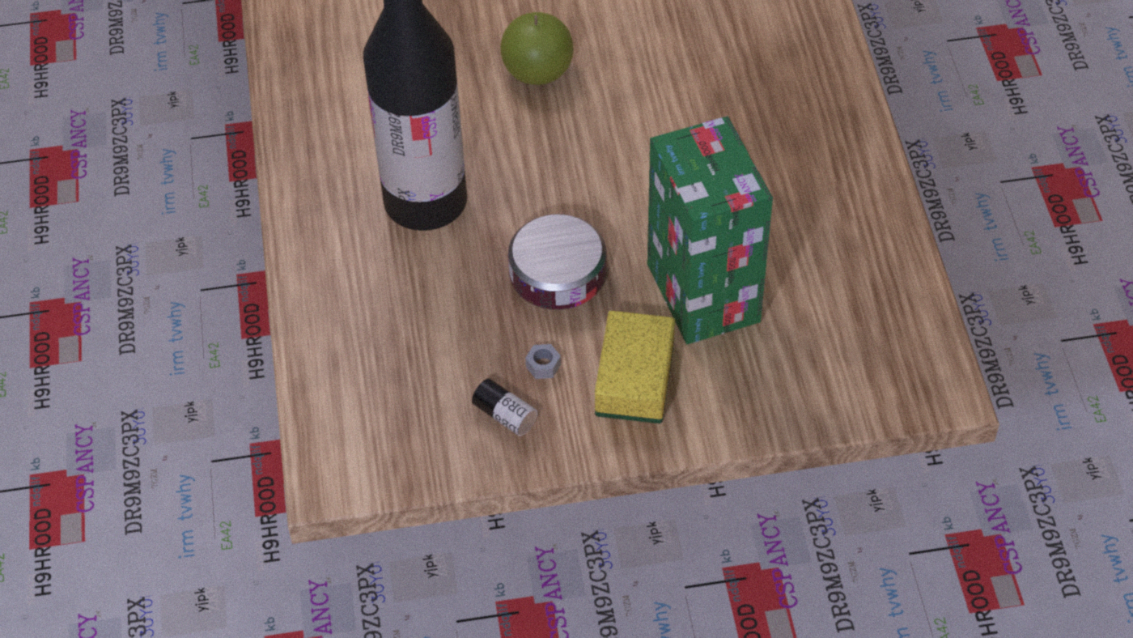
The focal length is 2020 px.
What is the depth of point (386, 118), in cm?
169.1
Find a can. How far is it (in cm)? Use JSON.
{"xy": [558, 261], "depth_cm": 173.1}
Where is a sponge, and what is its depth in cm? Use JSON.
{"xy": [634, 367], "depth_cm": 166.3}
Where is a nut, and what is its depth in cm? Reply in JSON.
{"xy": [543, 354], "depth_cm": 170.9}
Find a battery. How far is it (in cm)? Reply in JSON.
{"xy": [504, 406], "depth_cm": 165.4}
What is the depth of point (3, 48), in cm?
281.4
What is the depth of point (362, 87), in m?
1.91
